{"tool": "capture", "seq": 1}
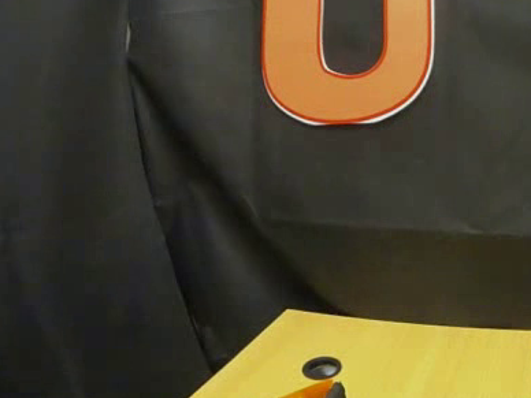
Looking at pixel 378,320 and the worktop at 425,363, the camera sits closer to the worktop at 425,363.
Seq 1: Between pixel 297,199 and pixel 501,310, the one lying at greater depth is pixel 297,199.
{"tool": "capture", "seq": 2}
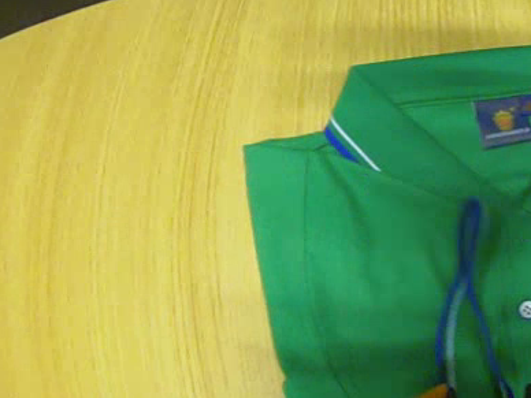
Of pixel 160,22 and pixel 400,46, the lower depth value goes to pixel 400,46.
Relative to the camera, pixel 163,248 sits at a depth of 274 mm.
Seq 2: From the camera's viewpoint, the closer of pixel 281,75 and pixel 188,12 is pixel 281,75.
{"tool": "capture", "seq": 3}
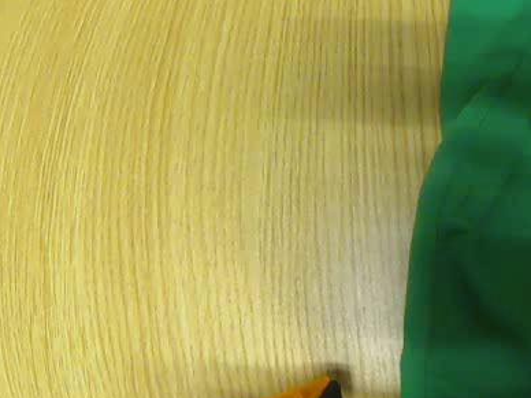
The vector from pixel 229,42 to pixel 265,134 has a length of 46 mm.
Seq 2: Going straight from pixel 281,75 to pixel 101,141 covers 144 mm.
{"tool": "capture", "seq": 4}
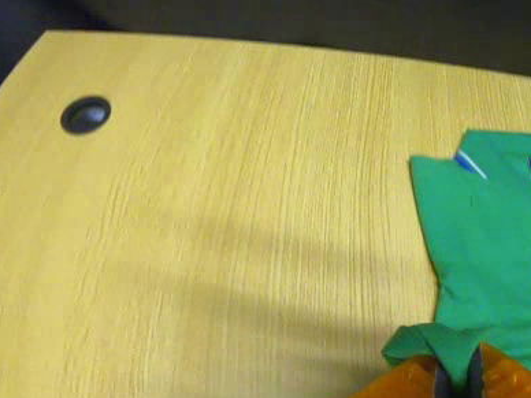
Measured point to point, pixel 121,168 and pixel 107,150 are 29 mm apart.
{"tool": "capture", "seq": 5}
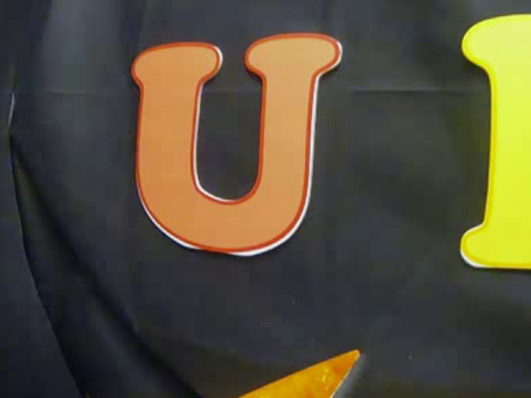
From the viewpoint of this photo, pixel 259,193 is 360 mm away.
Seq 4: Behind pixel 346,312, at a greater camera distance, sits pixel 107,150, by 100 mm.
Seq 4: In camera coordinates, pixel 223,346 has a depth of 272 mm.
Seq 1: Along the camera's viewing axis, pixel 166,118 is 594 mm out.
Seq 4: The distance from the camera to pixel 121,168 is 366 mm.
